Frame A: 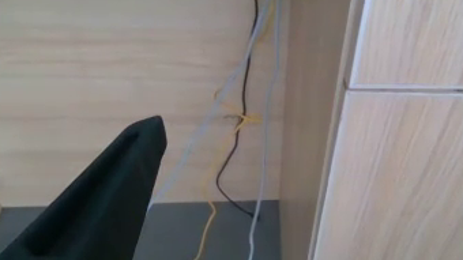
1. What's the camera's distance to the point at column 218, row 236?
113.0 centimeters
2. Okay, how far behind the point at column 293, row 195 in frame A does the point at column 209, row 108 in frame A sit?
22.8 centimeters
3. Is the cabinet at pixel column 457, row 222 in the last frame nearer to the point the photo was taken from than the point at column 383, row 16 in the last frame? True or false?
false
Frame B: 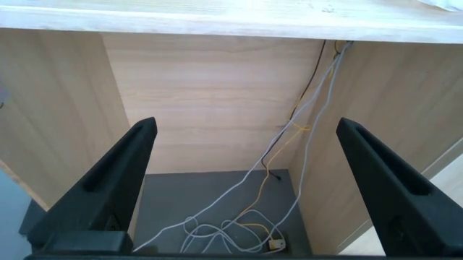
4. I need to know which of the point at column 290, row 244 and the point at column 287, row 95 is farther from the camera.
the point at column 290, row 244
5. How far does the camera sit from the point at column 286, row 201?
110.1 centimeters
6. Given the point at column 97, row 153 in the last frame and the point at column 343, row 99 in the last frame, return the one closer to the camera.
the point at column 97, row 153 in the last frame
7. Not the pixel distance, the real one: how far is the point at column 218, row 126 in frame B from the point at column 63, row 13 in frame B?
74.3 centimeters
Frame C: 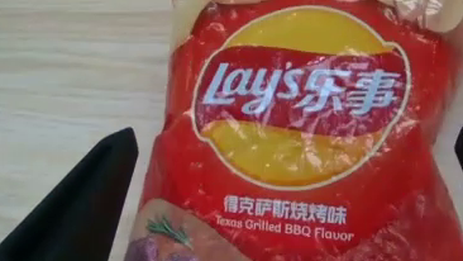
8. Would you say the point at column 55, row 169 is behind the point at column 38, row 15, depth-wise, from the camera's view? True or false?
false
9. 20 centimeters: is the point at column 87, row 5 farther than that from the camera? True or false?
true
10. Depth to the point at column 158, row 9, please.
30.0 centimeters
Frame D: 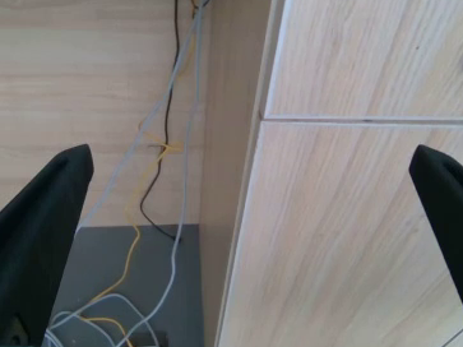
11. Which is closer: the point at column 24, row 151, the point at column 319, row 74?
the point at column 319, row 74
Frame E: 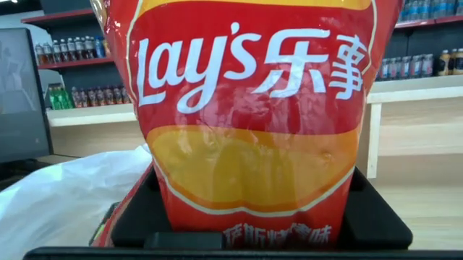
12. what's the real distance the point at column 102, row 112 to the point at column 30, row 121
14.6 centimeters
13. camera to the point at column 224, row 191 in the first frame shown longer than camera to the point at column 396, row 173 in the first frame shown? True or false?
true
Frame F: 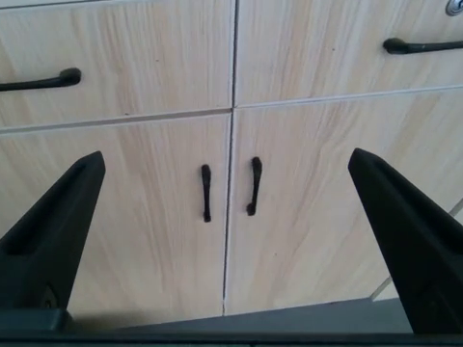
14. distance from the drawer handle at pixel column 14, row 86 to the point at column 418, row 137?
53.8 centimeters
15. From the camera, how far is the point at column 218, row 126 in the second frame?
94.8 centimeters
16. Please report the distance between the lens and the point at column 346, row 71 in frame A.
34.9 centimeters
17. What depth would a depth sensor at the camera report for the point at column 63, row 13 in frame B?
21.5 centimeters
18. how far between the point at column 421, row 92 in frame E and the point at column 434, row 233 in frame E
23.3 centimeters
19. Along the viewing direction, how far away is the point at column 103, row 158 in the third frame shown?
10.4 centimeters
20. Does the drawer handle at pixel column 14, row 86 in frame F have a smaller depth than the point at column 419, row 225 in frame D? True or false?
true
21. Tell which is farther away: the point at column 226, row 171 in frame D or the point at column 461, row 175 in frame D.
the point at column 226, row 171 in frame D
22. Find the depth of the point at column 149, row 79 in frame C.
27.4 centimeters
